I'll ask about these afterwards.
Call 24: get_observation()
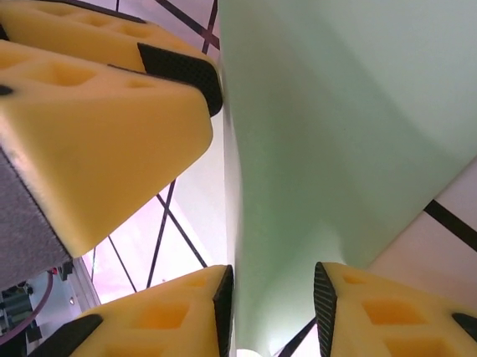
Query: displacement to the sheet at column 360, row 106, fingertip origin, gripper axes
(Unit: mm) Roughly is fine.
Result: 24 to the right; 45 up; 21 forward
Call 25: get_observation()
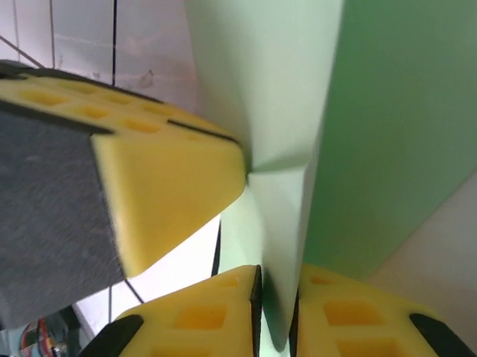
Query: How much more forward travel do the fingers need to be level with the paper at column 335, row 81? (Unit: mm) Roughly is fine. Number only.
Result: 16
